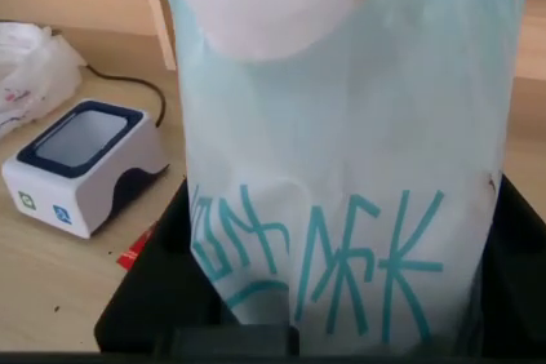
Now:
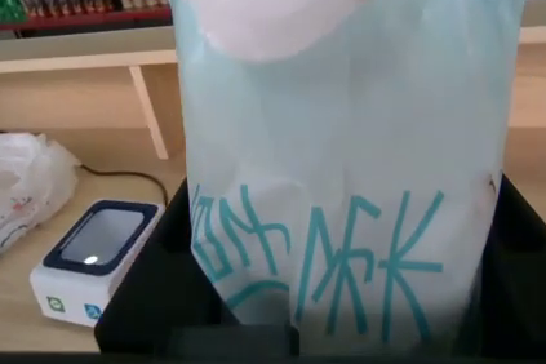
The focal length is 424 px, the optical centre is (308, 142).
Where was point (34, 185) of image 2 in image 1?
[30, 78]
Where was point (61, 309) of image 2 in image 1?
[32, 206]
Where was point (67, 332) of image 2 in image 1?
[40, 231]
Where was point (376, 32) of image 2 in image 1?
moved
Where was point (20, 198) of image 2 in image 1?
[14, 89]
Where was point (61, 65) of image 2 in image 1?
out of view
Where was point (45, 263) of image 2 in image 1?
[19, 158]
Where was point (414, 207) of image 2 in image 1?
moved
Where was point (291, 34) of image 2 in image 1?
moved
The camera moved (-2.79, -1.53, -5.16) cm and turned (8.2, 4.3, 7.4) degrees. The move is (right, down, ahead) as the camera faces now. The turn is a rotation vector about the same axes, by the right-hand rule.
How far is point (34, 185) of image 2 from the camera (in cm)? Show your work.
Match in image 1: (30, 78)
Lens distortion: small
With the camera's turn undone = (30, 78) rotated by (-8.2, -4.3, -7.4) degrees = (-19, 177)
Disparity in x = -19 - 34 = -53 px
Pixels from centre = -19 - 308 = -327 px
Depth = (focal length * move right - pixels from centre * move ahead) / disparity = (424 * (-2.79) - (-327) * (-5.16)) / (-53) = (-1182.96 - 1687.32) / (-53) = -2870.28 / (-53) = 54.2 cm
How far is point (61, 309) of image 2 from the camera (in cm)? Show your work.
Match in image 1: (32, 206)
Lens distortion: small
With the camera's turn undone = (32, 206) rotated by (-8.2, -4.3, -7.4) degrees = (-12, 316)
Disparity in x = -12 - 61 = -73 px
Pixels from centre = -12 - 308 = -320 px
Depth = (focal length * move right - pixels from centre * move ahead) / disparity = (424 * (-2.79) - (-320) * (-5.16)) / (-73) = (-1182.96 - 1651.2) / (-73) = -2834.16 / (-73) = 38.8 cm
